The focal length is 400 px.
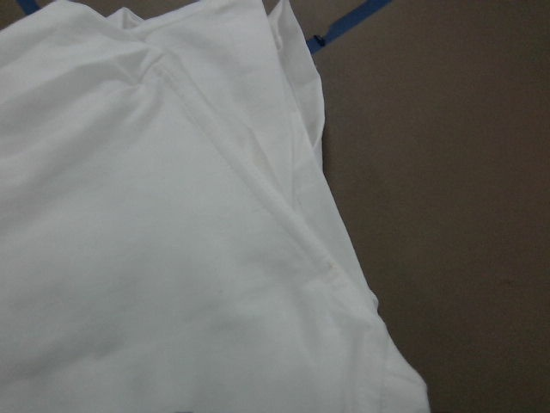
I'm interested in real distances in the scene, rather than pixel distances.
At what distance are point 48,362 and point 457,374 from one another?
0.183 m

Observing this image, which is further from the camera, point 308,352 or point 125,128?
point 125,128

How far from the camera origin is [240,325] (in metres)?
0.179

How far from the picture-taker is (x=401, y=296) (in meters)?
0.184

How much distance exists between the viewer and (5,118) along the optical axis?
0.223 metres

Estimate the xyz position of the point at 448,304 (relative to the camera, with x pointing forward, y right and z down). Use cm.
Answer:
(18.1, 7.9, 4.5)

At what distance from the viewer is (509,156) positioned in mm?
203

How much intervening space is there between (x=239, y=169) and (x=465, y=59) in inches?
5.64

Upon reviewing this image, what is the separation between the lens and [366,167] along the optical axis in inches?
8.14

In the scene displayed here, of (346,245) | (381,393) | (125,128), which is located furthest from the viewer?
(125,128)

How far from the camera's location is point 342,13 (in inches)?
9.49

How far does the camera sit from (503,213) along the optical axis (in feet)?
0.635

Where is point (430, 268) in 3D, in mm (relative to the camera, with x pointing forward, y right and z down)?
(187, 73, 30)

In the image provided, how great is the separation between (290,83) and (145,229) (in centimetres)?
11.0

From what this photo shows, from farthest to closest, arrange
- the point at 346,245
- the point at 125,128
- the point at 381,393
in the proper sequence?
the point at 125,128
the point at 346,245
the point at 381,393

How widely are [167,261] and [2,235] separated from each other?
90 millimetres

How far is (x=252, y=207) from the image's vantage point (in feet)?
0.641

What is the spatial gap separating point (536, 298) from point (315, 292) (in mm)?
100

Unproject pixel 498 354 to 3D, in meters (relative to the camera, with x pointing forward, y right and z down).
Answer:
(0.173, 0.097, 0.065)

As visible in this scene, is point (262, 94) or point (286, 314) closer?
point (286, 314)

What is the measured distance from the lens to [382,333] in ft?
0.571

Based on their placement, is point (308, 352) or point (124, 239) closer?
point (308, 352)

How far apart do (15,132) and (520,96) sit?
279 mm
